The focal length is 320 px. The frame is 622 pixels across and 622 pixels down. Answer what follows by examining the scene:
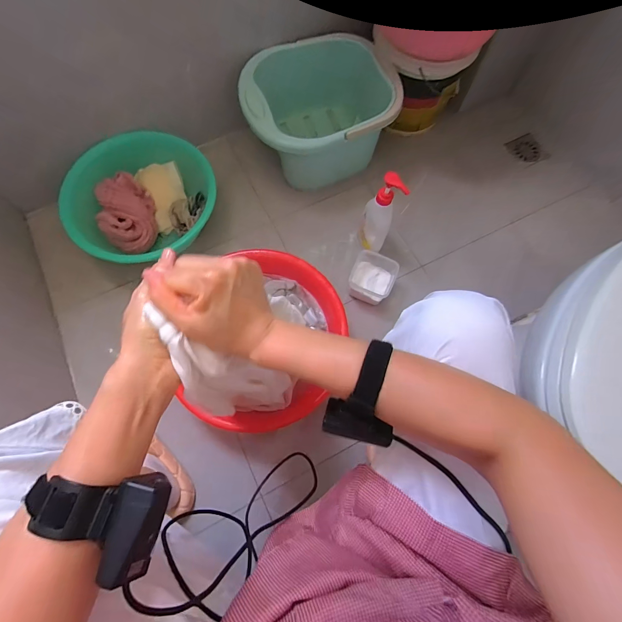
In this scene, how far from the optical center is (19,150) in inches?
28.97

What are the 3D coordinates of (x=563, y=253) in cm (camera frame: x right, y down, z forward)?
(79.1, -17.9, 101.6)

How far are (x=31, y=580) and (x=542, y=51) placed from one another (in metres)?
1.598

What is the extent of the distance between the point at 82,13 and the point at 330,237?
2.326 feet

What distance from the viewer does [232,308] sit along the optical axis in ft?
0.953

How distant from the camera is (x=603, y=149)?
0.958 meters

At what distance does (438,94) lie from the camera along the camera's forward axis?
33.45 inches

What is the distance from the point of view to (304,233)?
0.908 m

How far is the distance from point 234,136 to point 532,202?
878 millimetres

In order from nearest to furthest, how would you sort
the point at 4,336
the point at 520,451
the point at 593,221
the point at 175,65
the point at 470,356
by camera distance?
the point at 520,451, the point at 470,356, the point at 4,336, the point at 175,65, the point at 593,221

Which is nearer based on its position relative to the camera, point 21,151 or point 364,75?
point 21,151

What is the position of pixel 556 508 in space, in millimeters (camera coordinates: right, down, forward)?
(151, 121, 199)

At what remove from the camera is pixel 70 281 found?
86.2 cm

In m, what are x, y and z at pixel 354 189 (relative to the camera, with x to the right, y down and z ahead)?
(0.124, -0.345, 0.922)

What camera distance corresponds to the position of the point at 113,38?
730mm

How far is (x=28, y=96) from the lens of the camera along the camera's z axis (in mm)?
701

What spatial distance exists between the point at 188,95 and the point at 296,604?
1076mm

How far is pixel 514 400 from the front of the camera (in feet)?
0.820

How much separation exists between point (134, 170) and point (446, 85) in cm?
83.0

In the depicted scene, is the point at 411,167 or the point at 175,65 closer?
the point at 175,65

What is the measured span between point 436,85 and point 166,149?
0.714 m

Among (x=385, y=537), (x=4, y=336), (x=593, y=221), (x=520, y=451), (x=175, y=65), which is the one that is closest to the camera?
(x=520, y=451)
